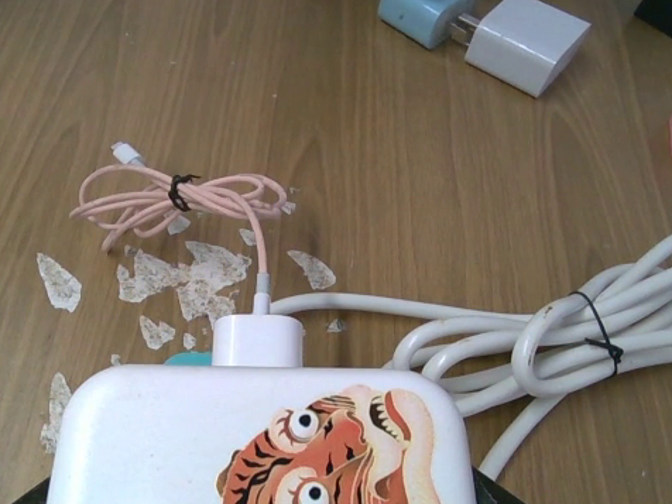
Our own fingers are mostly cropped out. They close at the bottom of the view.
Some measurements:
(1) What would it take, sideways and vertically, for the arm to point at the blue block near <421, 13>?
Solution: 3.9 inches to the right, 3.4 inches up
(2) Tell me how much farther the gripper must advance to line up with the blue block near <421, 13>.
Solution: 12.1 inches
